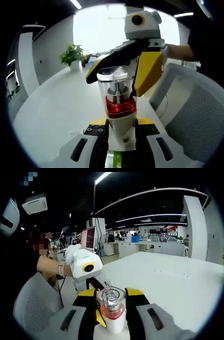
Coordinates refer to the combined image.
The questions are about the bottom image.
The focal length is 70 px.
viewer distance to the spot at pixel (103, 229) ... 4.44 metres
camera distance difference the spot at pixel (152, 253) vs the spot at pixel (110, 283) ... 0.75 metres
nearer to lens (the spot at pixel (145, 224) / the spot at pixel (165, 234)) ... The spot at pixel (165, 234)
